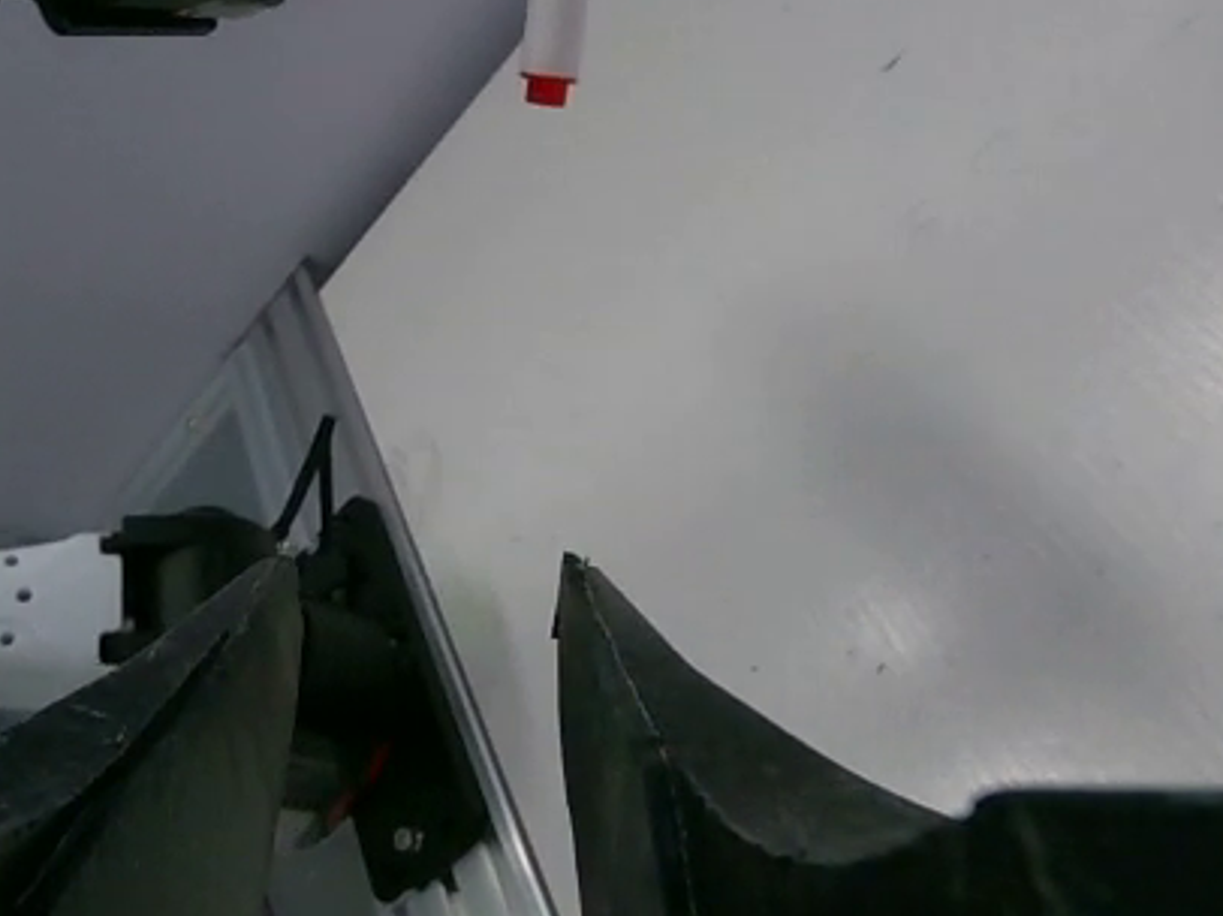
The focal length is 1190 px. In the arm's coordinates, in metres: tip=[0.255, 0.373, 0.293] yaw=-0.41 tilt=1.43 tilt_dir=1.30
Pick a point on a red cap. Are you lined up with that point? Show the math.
Red cap: at (546, 85)
Spot straight below the gripper: (1188, 849)
Offset right in the image ≈ 0.012 m, ignoring height (the point only appears left of the landing spot because of the viewpoint)
Offset up in the image ≈ 0.086 m
Image right, in the arm's axes = (cos(yaw), sin(yaw)) = (cos(-0.41), sin(-0.41)) = (0.917, -0.399)
Image up, in the arm's axes = (-sin(yaw), cos(yaw)) = (0.399, 0.917)
Move = offset right * image right + offset up * image up = 0.012 * (0.917, -0.399) + 0.086 * (0.399, 0.917) = (0.045, 0.074) m
New position = tip + move = (0.255, 0.373) + (0.045, 0.074) = (0.300, 0.447) m
Distance to move = sqrt(0.045^2 + 0.074^2) = 0.087 m
Lined up (within 0.02 m)? 0.087 >= 0.02, so no
